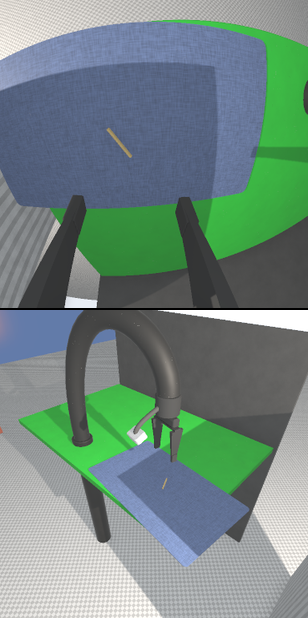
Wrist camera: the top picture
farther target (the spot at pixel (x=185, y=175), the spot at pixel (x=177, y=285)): The spot at pixel (x=177, y=285).
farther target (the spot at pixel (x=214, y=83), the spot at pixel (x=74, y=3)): The spot at pixel (x=74, y=3).
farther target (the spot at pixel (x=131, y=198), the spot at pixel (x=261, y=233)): The spot at pixel (x=261, y=233).
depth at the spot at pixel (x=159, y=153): 248 mm.
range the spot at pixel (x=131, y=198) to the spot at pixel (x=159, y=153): 100 mm.
